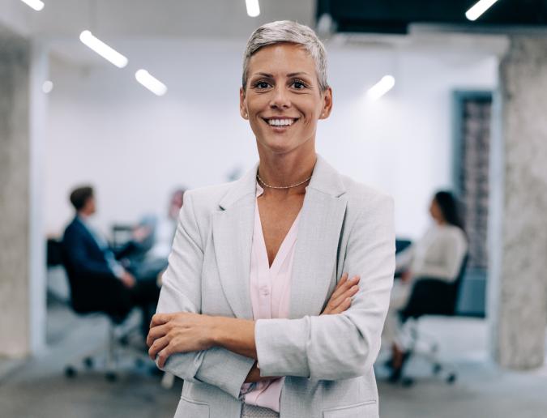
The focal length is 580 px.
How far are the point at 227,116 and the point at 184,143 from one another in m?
0.74

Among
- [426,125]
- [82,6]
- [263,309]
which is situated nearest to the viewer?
[263,309]

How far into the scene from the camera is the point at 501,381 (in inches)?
190

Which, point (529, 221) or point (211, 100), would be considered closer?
point (529, 221)

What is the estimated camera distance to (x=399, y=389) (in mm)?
4598

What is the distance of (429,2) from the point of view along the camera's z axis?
3074mm

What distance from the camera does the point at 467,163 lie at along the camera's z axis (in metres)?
7.80

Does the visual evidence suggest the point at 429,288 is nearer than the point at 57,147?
Yes

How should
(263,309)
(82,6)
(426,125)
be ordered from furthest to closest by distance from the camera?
(426,125) → (82,6) → (263,309)

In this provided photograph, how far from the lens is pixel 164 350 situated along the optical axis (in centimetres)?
134

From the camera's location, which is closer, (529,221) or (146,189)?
(529,221)

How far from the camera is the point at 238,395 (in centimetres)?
129

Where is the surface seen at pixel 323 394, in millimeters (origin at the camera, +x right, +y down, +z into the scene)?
(112, 411, 1294)

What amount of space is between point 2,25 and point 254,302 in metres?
4.07

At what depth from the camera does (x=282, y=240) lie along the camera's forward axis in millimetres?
1388

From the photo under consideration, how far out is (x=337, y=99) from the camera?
313 inches

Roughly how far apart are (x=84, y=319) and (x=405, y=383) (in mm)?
3972

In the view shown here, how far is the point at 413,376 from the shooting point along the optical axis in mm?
4949

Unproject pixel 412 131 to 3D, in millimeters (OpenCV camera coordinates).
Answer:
(1886, -1047, 7887)

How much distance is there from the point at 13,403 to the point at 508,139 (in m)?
4.49

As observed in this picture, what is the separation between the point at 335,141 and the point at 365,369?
22.4ft

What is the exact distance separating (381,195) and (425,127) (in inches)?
269

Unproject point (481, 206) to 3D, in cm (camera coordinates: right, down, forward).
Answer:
(279, -4, 781)
